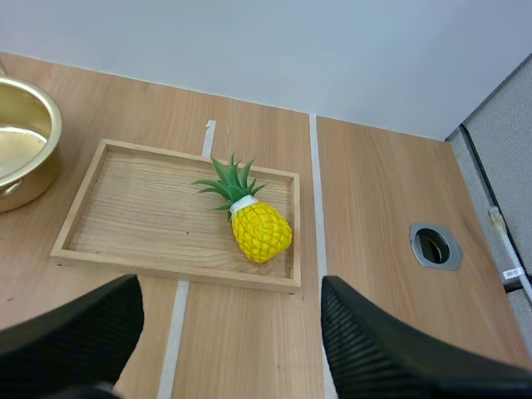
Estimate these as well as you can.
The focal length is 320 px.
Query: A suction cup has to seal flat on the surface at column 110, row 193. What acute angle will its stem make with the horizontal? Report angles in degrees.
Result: 90 degrees.
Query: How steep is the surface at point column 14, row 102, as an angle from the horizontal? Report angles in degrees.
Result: 88 degrees.
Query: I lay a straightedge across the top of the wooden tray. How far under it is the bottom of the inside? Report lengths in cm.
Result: 1.5 cm.
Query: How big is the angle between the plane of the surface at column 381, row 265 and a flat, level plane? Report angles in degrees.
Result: 0 degrees.
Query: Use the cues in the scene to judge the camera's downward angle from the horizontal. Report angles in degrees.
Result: 56 degrees.
